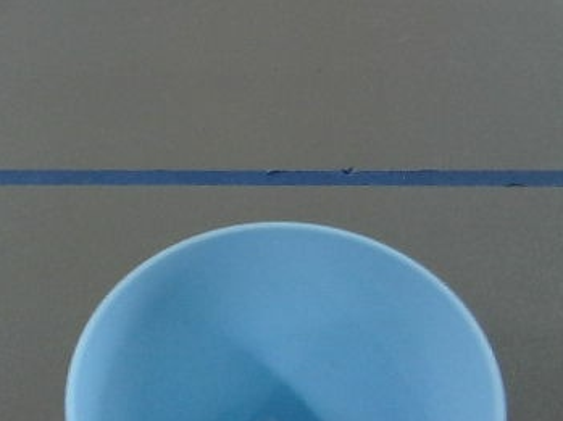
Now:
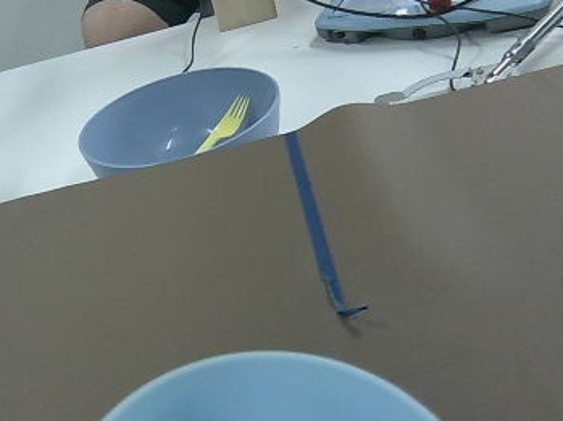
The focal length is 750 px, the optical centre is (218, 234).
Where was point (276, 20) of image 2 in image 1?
out of view
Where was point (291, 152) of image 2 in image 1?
out of view
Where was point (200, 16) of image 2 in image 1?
out of view
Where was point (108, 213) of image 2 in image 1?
out of view
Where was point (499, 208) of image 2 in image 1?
out of view
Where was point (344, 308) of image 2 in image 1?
out of view
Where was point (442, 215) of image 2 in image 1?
out of view
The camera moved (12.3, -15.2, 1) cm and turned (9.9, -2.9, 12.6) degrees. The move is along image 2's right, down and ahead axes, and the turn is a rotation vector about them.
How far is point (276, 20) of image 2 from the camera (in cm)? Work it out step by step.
In image 1: out of view, so can't triangulate
Depth by eye ≈ 112.8 cm
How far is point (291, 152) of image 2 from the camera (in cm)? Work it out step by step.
In image 1: out of view, so can't triangulate
Depth by eye ≈ 57.8 cm
